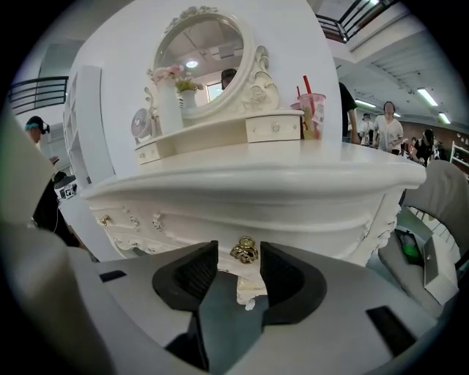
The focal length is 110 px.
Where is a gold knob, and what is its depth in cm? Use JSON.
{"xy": [244, 250], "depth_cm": 11.2}
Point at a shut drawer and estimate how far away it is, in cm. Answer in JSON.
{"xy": [220, 223], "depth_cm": 12.6}
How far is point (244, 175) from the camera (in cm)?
7.3
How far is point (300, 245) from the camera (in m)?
0.107
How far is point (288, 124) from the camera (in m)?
0.292
